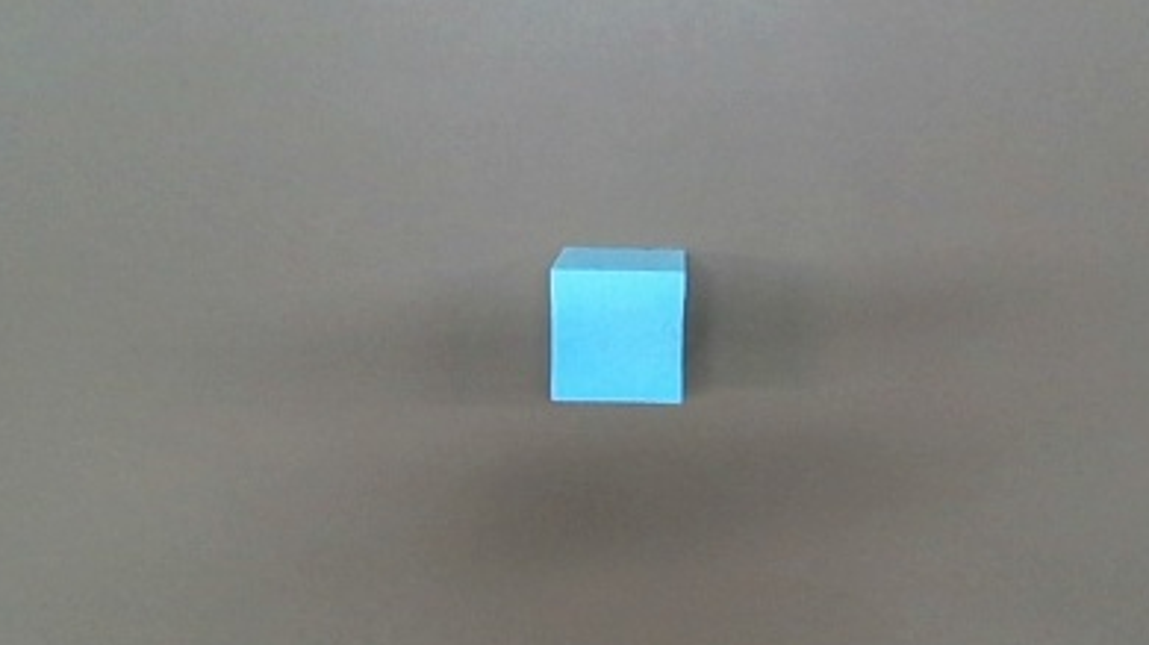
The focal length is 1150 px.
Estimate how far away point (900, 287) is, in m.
0.568
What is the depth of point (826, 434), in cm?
58.5
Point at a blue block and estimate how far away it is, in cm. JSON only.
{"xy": [617, 325], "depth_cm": 51.2}
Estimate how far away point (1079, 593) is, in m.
0.603
